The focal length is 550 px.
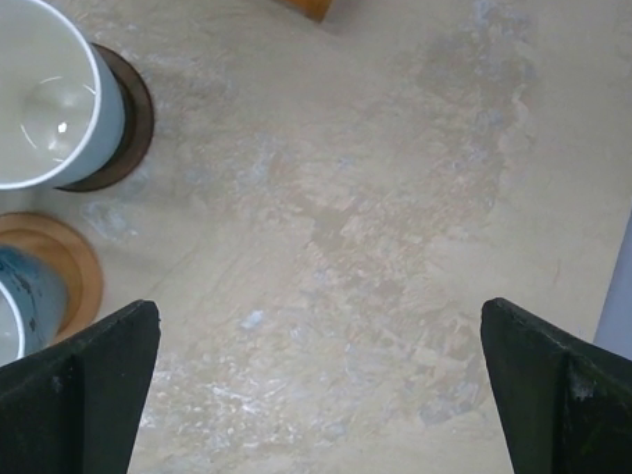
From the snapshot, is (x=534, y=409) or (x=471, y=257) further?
(x=471, y=257)

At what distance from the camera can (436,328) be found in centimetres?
38.0

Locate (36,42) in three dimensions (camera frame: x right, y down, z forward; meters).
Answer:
(-0.136, -0.094, 0.266)

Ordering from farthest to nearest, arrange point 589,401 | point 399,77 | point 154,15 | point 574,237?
point 574,237 → point 399,77 → point 154,15 → point 589,401

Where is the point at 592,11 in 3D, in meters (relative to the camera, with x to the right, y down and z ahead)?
(0.194, -0.158, 0.380)

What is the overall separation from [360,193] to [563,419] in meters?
0.28

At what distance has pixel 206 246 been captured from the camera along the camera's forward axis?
353 millimetres

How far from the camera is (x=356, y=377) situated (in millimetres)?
373

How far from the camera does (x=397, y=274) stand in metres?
0.37

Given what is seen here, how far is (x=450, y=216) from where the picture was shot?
1.231 ft

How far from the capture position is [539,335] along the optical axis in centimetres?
11.0

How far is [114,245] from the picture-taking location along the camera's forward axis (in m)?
0.34

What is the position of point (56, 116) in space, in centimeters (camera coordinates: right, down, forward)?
(-15.2, -7.1, 32.2)

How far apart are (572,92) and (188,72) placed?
0.26 meters

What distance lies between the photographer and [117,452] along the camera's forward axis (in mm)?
119

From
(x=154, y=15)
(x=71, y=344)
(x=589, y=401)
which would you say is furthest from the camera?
(x=154, y=15)

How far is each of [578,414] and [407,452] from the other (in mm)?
316

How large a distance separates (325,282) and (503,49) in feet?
0.66

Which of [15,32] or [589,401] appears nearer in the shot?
[589,401]

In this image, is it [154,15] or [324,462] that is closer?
[154,15]

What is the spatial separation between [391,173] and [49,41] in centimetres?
21.3

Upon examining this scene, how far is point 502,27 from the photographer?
371 millimetres

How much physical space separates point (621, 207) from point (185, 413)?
0.34 metres
